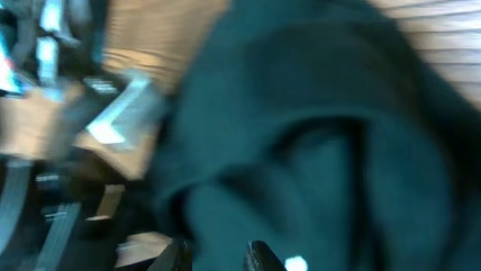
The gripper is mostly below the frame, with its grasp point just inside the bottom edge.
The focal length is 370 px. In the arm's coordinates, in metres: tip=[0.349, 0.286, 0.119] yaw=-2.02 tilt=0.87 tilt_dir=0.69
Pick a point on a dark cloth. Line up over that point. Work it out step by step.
Dark cloth: pixel (329, 156)
Spot straight below the gripper: (366, 195)
Offset right in the picture ~ -0.015 m
Offset up in the picture ~ 0.015 m
Picture right, in the arm's axes = (cos(yaw), sin(yaw)) = (cos(-2.02), sin(-2.02)) = (-0.434, -0.901)
Picture up, in the arm's axes = (-sin(yaw), cos(yaw)) = (0.901, -0.434)
Move = offset right * picture right + offset up * picture up = -0.015 * (-0.434, -0.901) + 0.015 * (0.901, -0.434) = (0.020, 0.007) m
Target = tip + move = (0.349, 0.286) + (0.020, 0.007) = (0.369, 0.293) m
Distance to move = sqrt(0.020**2 + 0.007**2) = 0.021 m
Already lined up (within 0.02 m)? 0.021 >= 0.02, so no
